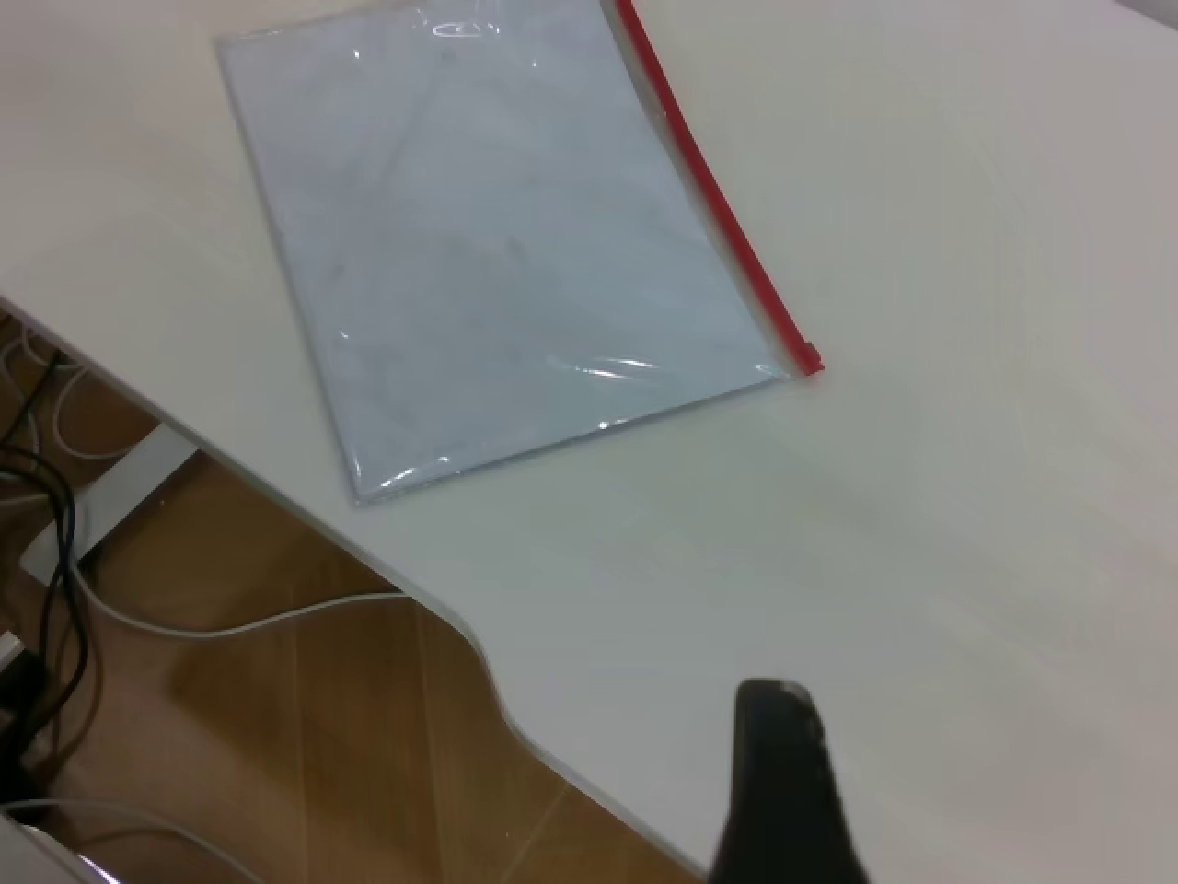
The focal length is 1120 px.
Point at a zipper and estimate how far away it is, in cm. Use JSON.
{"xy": [718, 212], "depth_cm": 60.8}
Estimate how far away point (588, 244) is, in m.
0.595
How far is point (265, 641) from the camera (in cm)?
140.5
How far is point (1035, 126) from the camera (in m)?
0.652
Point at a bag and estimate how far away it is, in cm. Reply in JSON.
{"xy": [496, 238], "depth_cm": 59.4}
